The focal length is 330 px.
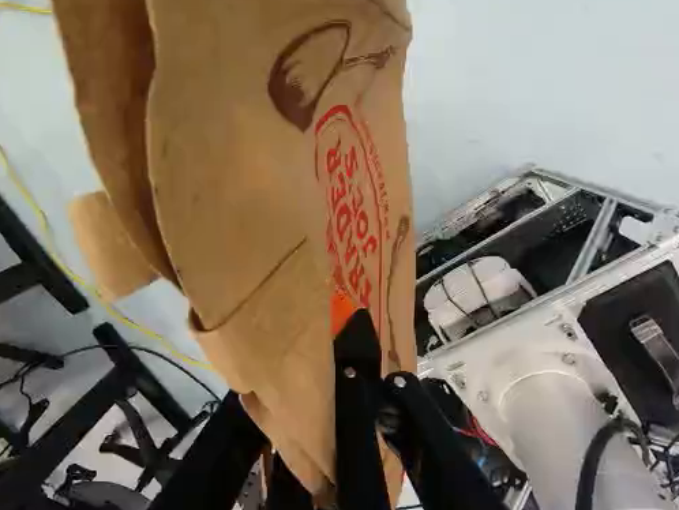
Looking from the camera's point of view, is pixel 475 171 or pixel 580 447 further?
pixel 475 171

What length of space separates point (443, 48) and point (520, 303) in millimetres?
645

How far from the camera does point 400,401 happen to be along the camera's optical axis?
12.0cm

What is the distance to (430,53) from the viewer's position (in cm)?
81.1

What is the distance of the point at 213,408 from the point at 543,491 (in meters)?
1.289

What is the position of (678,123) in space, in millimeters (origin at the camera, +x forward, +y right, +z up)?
(809, 846, 329)

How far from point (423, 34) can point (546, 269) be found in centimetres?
62.7

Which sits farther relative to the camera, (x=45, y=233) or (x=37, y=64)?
(x=45, y=233)

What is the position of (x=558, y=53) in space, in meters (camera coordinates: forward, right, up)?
(0.781, 0.528, 0.486)

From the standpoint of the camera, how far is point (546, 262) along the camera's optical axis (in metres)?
0.600

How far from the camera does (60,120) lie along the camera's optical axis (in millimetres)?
983

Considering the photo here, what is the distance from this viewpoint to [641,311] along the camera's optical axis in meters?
0.466

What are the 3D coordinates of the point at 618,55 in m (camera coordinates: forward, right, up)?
(0.769, 0.666, 0.477)

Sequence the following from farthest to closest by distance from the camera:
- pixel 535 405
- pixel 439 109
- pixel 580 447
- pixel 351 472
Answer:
1. pixel 439 109
2. pixel 535 405
3. pixel 580 447
4. pixel 351 472

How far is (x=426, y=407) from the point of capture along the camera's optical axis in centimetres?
11.7

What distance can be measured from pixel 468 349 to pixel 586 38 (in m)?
0.821

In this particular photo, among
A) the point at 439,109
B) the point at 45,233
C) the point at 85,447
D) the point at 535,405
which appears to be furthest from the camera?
the point at 85,447

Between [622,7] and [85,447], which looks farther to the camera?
[85,447]

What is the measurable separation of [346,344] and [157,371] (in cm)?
149.2

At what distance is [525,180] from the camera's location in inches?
32.32

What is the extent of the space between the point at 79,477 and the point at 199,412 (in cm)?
43.8

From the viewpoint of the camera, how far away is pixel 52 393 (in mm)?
1480

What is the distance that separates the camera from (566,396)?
41.6 cm
